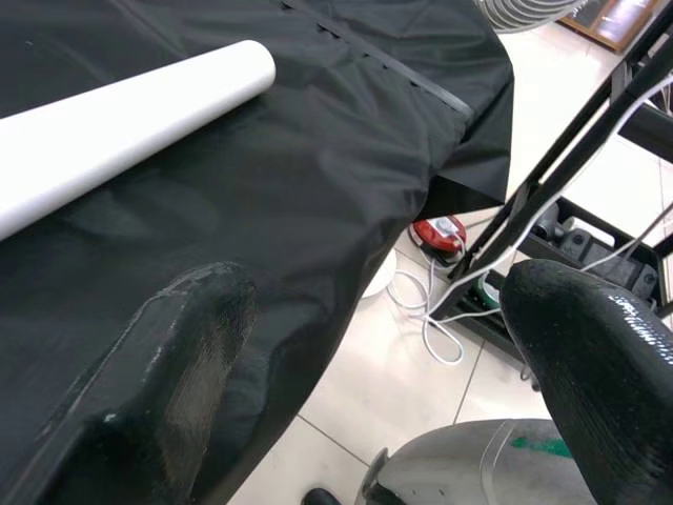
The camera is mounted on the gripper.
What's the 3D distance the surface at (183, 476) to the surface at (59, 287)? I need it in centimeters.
8.9

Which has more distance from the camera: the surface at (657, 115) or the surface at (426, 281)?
surface at (426, 281)

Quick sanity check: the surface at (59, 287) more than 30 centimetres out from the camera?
No

